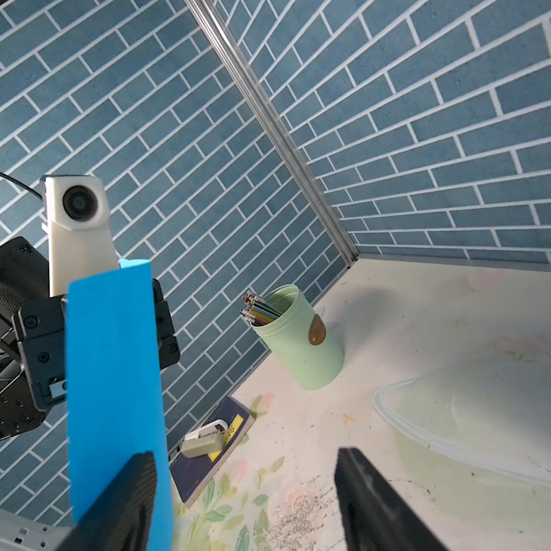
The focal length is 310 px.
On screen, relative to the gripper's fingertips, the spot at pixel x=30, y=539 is lower.
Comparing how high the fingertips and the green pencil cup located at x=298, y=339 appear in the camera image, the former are lower.
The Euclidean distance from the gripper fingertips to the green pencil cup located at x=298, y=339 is 44.1 cm.
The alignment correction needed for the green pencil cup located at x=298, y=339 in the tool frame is 10.0 cm right and 22.1 cm down.
